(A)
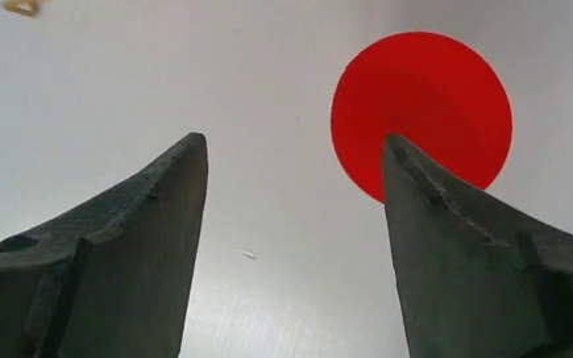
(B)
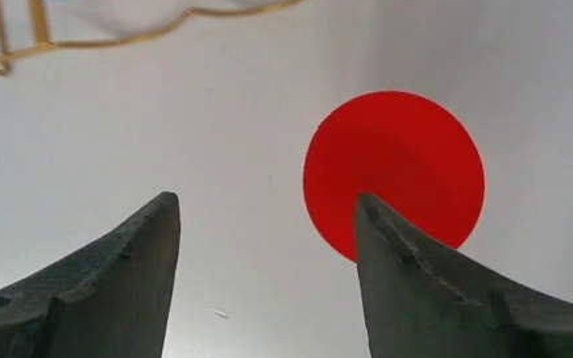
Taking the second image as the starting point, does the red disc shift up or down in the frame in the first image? up
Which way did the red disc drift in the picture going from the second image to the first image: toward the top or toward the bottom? toward the top
